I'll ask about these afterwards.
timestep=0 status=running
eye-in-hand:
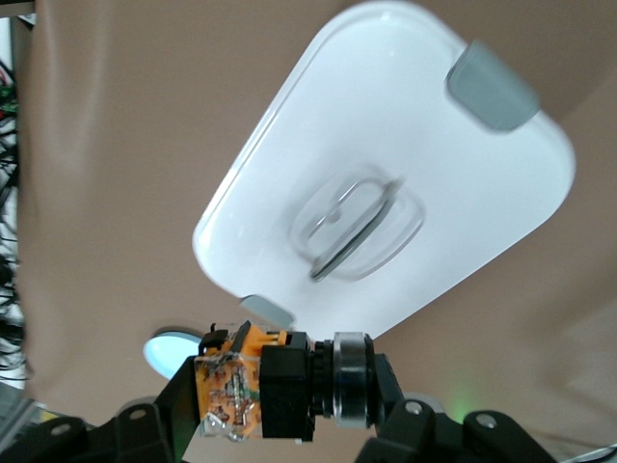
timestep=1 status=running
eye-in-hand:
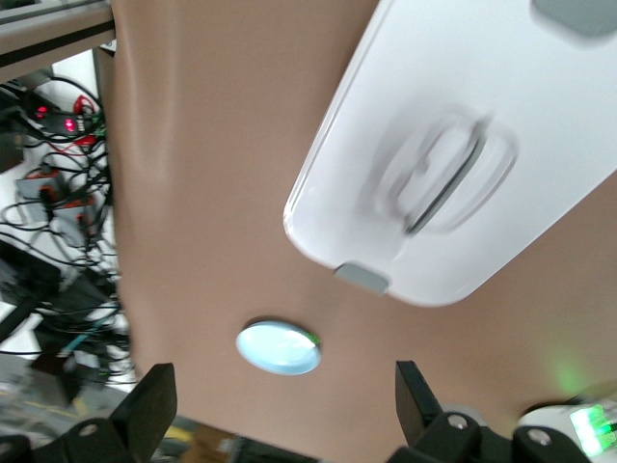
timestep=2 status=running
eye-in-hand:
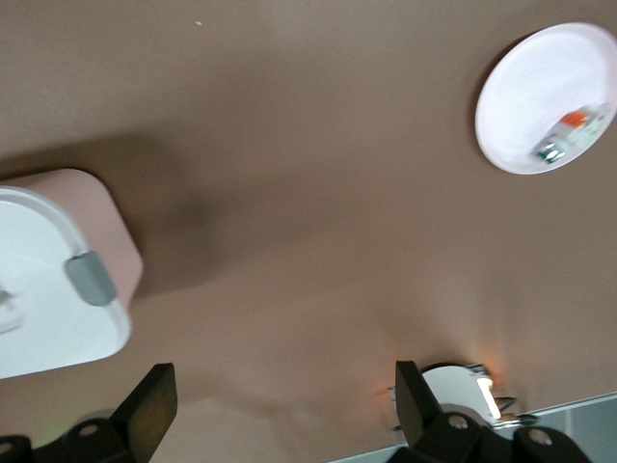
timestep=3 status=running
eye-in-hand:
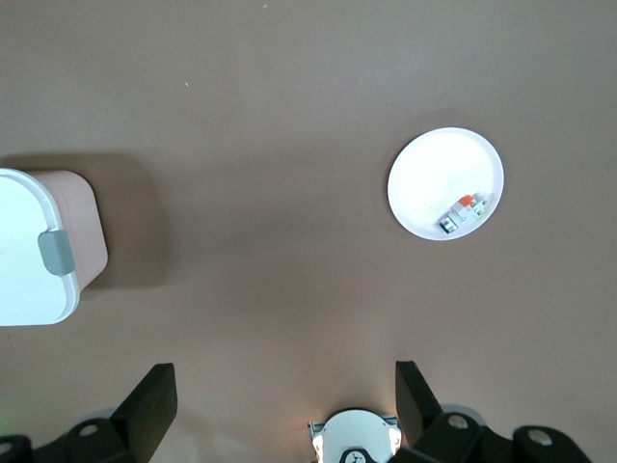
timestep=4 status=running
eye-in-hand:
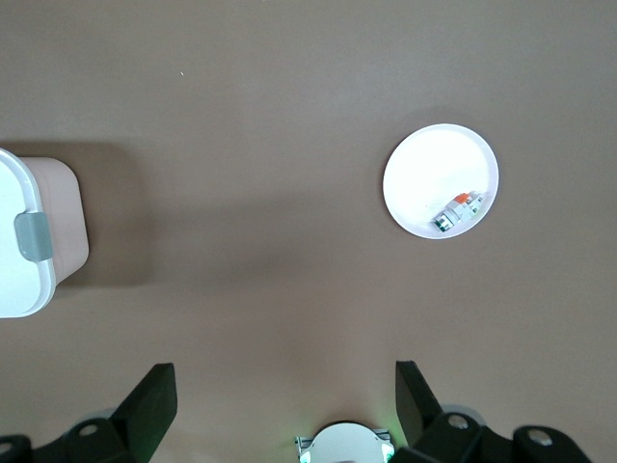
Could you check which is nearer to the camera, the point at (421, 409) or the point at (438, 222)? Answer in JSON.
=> {"estimate": "point at (421, 409)"}
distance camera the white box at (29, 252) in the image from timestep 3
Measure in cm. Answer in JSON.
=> {"estimate_cm": 52.1}
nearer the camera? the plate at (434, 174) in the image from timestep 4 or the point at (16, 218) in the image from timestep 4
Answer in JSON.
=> {"estimate": "point at (16, 218) in the image from timestep 4"}
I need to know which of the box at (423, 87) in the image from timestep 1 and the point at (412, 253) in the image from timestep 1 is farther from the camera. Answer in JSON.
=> {"estimate": "point at (412, 253) in the image from timestep 1"}
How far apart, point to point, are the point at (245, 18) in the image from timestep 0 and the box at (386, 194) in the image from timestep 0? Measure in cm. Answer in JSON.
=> {"estimate_cm": 24.9}
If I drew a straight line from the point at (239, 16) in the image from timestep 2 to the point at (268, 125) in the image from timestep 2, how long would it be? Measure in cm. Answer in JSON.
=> {"estimate_cm": 12.8}
